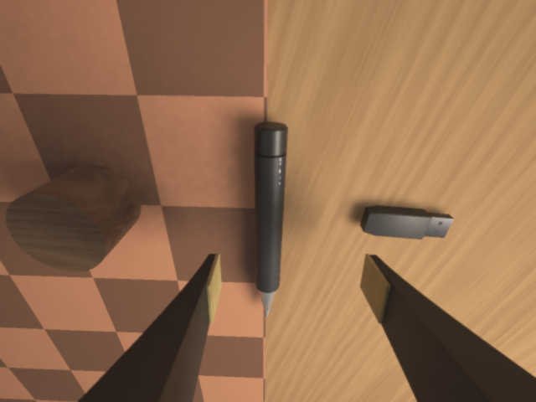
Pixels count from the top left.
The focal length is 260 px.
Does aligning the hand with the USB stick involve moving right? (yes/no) yes
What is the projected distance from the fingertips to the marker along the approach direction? Estimated 1.1 cm.
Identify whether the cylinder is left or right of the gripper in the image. Left, that's it.
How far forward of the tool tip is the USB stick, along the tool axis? Close to 1.7 cm.
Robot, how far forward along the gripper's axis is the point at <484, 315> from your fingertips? Approximately 3.2 cm.
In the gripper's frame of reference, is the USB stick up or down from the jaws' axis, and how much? Offset is 1.5 cm up.
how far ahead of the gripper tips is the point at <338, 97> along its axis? 1.9 cm in the pointing direction.
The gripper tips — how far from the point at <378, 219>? Looks like 5.0 cm.
